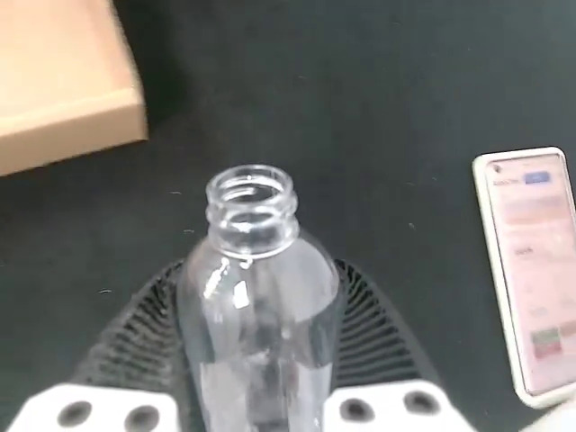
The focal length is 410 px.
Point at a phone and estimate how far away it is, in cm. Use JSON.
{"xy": [531, 271], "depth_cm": 26.6}
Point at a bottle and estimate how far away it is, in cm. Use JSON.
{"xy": [256, 298], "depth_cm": 10.2}
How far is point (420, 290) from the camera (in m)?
0.249
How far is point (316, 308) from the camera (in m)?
0.105
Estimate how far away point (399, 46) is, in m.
0.262
